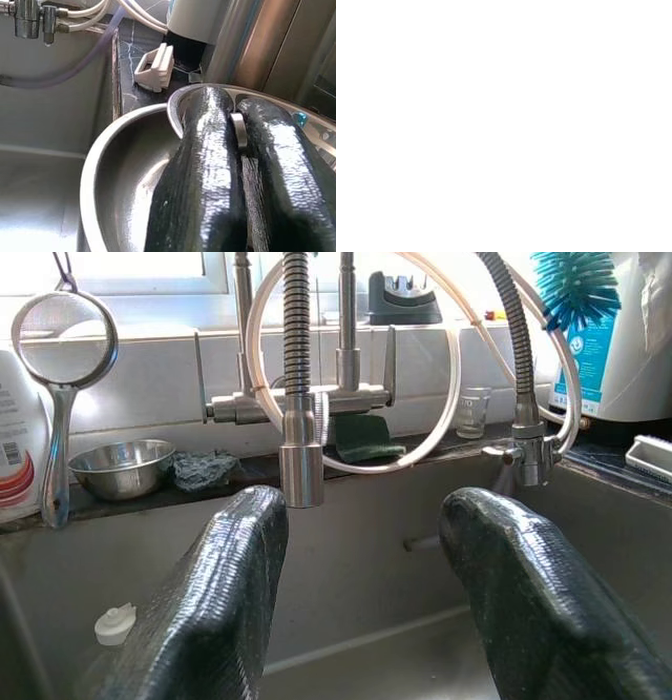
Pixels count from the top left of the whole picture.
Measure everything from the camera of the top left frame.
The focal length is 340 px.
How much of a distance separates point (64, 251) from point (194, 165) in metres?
0.398

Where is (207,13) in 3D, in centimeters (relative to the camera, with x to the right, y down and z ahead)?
(4.6, -13.0, 37.7)

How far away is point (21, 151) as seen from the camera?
530 mm

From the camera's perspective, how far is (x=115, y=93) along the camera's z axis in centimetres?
30.4

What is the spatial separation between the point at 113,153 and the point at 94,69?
1.059ft

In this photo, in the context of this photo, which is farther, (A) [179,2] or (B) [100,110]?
(B) [100,110]

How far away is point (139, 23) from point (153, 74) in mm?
210

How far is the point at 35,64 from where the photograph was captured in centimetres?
46.2

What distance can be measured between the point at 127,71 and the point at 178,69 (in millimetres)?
60

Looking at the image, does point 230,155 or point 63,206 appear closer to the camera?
point 230,155

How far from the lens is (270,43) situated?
0.972 ft

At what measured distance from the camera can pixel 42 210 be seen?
45.8 centimetres

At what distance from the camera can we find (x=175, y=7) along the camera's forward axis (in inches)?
15.42

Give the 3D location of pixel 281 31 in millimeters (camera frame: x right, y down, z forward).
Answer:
(103, -85, 291)

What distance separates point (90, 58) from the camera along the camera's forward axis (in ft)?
1.494

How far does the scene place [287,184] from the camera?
6.0 cm

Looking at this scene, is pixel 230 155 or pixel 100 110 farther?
pixel 100 110
